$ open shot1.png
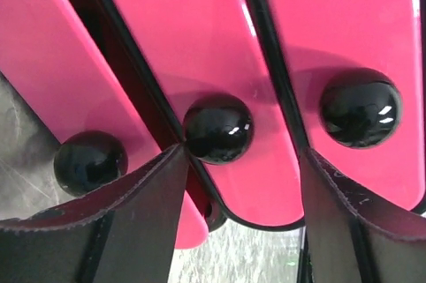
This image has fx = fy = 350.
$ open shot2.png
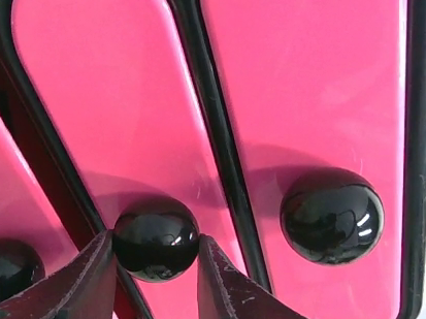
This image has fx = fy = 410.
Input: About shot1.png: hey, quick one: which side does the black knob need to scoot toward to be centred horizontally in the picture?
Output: Right
